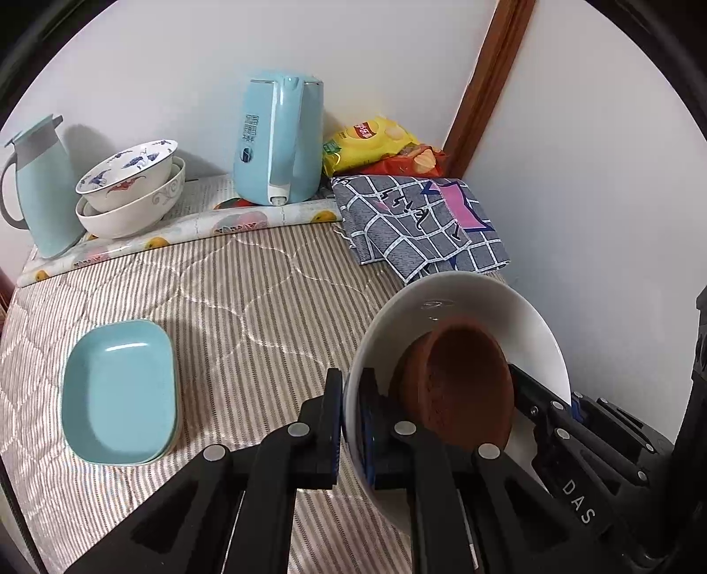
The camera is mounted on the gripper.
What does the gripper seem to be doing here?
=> Handling or stacking bowls
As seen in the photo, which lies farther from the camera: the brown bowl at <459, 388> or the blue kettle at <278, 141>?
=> blue kettle
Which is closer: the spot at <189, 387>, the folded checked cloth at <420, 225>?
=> spot at <189, 387>
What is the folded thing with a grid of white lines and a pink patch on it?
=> A folded piece of cloth
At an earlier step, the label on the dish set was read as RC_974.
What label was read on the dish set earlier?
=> RC_974
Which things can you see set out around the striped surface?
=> Bowls, a turquoise dish, a kettle, a jug, snack bags, folded cloth
